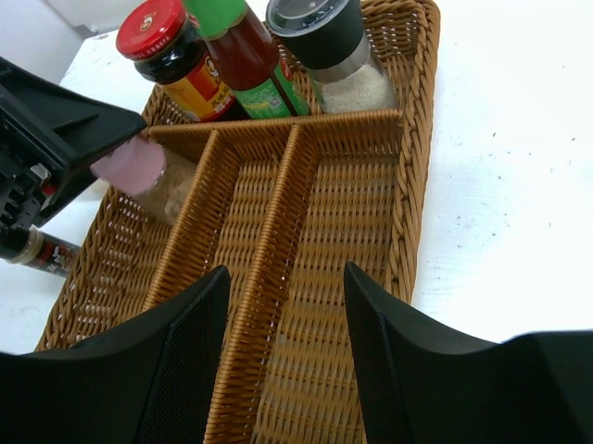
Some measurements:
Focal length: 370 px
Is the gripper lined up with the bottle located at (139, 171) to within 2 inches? no
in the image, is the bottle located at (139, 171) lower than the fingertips No.
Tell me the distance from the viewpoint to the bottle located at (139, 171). 11.4 inches, roughly.
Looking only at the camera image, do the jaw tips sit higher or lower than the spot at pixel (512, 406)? In the camera image, the jaw tips appear higher than the spot at pixel (512, 406).
